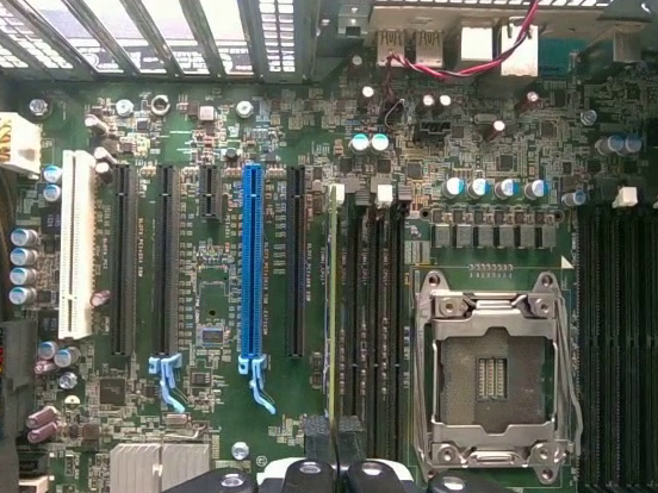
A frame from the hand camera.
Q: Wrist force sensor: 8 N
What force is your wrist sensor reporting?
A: My wrist sensor is reporting 8 N.
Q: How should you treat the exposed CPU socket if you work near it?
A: Avoid touching its delicate contacts
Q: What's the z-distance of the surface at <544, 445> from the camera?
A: roughly 226 millimeters
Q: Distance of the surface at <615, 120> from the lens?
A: roughly 241 millimeters
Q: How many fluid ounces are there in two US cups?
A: There are 16 US fluid ounces in two US cups.
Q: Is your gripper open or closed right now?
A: Closed on a thin board
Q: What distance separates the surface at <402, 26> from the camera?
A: roughly 215 millimeters
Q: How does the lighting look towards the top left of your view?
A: Very bright, somewhat washed out
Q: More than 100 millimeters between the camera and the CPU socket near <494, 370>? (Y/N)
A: Y
